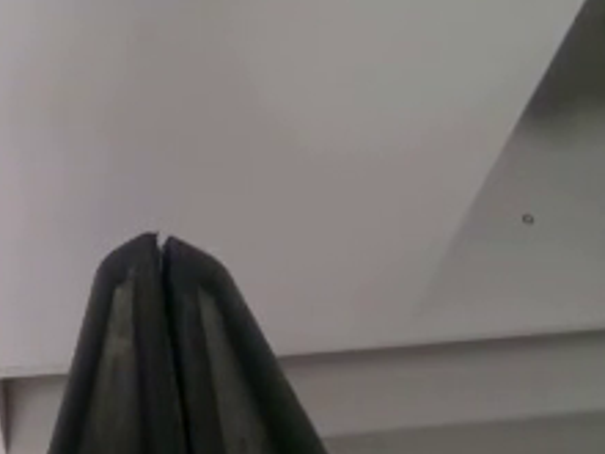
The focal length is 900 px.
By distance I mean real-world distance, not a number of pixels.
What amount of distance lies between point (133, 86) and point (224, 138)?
4.9 centimetres

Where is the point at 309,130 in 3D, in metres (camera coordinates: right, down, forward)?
(0.000, -0.038, 0.379)

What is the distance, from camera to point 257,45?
0.336 metres

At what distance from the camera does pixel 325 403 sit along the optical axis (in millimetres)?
634

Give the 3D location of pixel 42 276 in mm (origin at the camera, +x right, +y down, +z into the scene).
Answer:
(-121, 22, 403)

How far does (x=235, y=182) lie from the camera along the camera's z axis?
392 millimetres

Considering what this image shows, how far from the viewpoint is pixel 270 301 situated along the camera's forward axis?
1.544ft

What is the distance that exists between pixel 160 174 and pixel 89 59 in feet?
0.229

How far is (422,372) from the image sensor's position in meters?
0.659

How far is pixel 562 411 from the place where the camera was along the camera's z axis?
2.226ft

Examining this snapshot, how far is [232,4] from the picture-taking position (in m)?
0.319

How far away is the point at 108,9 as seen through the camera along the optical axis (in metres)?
0.305

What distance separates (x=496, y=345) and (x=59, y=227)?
0.393 m

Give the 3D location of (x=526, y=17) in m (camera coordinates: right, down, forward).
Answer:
(0.078, -0.075, 0.365)

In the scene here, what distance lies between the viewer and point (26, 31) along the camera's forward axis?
0.985ft

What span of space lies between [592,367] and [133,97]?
468 millimetres

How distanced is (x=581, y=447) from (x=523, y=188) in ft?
0.646
